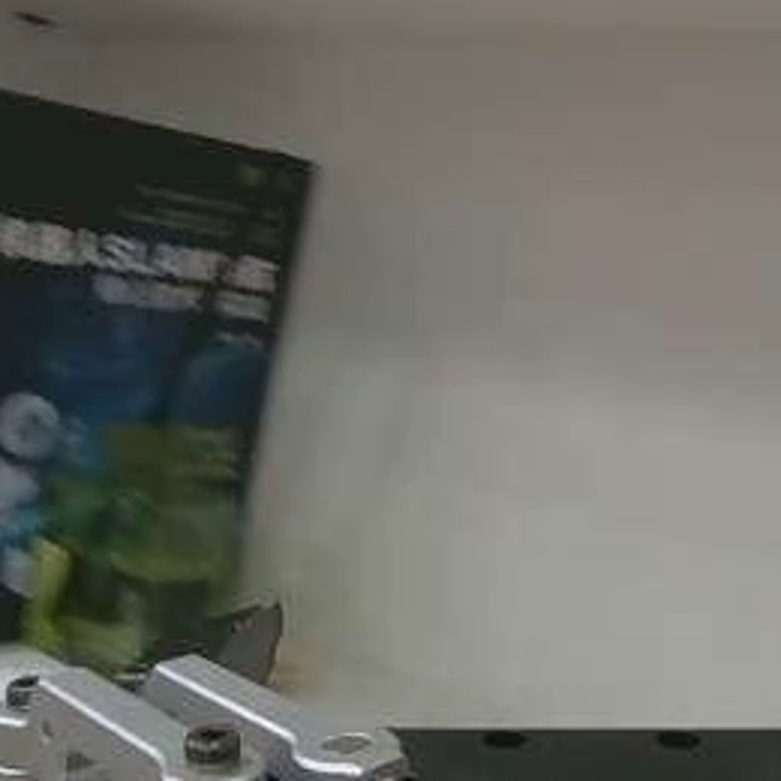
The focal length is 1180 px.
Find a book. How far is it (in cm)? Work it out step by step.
Location: (103, 280)
Edges: (29, 639), (128, 122)
Size in pixels = √((128 - 29)² + (639 - 122)²) = 526 px
Actual size ≈ 25.2 cm
Depth = focal length × actual size / size in pixels = 1180 × 25.2 / 526 = 56.5 cm
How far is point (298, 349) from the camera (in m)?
0.647
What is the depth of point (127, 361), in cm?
58.8
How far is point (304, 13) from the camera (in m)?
0.581
